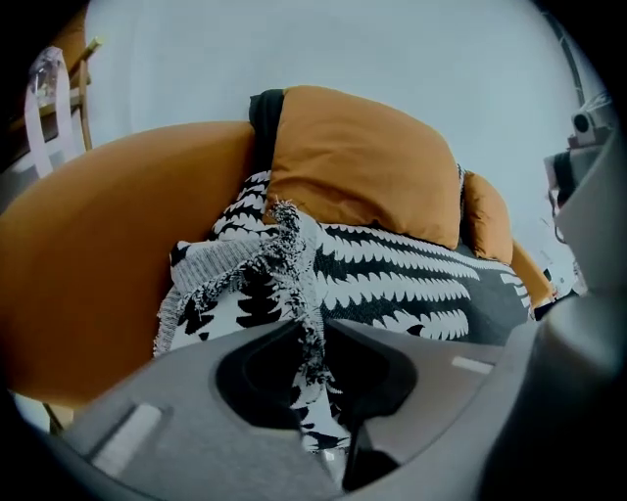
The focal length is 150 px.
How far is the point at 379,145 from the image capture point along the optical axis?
0.233 meters

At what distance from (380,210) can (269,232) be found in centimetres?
20.1

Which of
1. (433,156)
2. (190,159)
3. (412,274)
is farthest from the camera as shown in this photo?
(433,156)

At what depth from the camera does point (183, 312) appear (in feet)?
0.373

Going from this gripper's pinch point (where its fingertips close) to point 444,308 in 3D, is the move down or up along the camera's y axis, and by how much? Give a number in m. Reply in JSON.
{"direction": "down", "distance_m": 0.043}

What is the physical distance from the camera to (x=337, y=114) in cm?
23.3

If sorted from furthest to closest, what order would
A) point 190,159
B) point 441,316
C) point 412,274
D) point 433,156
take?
point 433,156
point 412,274
point 441,316
point 190,159

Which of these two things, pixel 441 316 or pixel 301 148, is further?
pixel 301 148

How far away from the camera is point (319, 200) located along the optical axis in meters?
0.248

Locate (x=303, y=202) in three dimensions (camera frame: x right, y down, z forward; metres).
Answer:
(-0.018, -0.079, 0.247)

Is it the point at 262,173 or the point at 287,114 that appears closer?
the point at 287,114

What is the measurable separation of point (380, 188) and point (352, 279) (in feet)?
0.572

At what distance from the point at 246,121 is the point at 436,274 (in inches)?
22.94

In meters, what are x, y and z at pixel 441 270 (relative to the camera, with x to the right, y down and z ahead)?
(0.262, 0.047, 0.246)

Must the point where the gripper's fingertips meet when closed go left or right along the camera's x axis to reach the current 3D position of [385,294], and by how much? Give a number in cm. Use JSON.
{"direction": "right", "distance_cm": 9.0}

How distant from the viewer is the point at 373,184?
24.1 centimetres

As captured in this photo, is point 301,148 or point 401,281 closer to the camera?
point 401,281

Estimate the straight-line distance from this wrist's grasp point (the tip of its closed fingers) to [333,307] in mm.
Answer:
49

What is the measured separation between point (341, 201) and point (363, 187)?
0.047m

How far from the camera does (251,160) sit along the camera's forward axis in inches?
13.51

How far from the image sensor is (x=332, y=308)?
15.3cm

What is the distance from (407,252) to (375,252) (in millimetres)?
86

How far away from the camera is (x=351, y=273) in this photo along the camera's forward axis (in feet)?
0.654

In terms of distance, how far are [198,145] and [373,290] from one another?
0.319 metres

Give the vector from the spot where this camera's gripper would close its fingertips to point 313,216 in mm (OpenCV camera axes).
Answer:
(-7, -108, 145)

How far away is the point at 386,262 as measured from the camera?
21.9 centimetres

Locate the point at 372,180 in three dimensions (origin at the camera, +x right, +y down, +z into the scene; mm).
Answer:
(106, -120, 240)
